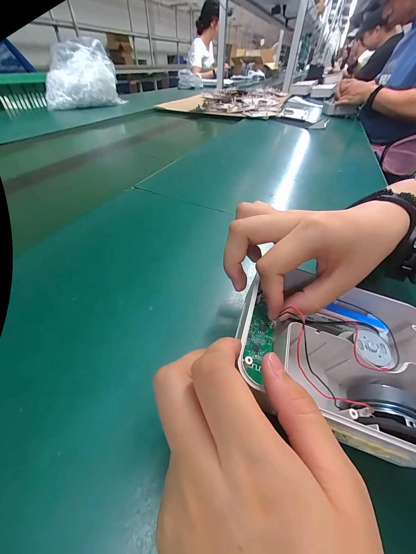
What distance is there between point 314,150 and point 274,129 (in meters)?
0.204

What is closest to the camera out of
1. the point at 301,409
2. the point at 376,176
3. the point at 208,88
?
the point at 301,409

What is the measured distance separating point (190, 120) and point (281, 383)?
40.50 inches

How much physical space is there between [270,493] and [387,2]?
1.314 m

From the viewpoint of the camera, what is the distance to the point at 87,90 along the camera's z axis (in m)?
0.845

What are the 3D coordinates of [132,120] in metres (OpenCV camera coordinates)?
(-0.301, -0.628, 0.854)

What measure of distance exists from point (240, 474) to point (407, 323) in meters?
0.177

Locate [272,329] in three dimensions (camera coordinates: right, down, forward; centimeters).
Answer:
(4.8, 3.9, 16.1)

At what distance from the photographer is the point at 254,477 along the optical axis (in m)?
0.066

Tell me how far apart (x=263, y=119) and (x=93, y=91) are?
0.688m

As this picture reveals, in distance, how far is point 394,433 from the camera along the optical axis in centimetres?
10.6

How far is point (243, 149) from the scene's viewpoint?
864mm

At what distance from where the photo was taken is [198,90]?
156.9 centimetres

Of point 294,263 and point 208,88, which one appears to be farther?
point 208,88

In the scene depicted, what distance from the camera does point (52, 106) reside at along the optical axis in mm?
811

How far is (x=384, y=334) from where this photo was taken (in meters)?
0.157

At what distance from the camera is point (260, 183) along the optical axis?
3.678 ft

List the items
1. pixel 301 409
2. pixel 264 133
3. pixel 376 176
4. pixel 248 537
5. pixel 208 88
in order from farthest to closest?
1. pixel 208 88
2. pixel 376 176
3. pixel 264 133
4. pixel 301 409
5. pixel 248 537

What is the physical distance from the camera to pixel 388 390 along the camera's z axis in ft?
0.391

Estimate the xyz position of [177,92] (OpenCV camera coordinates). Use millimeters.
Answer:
(-220, -1347, 1551)

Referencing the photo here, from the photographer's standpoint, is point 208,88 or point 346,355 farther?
point 208,88

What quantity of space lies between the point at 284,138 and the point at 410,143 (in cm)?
47.3

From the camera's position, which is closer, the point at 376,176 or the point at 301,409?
the point at 301,409
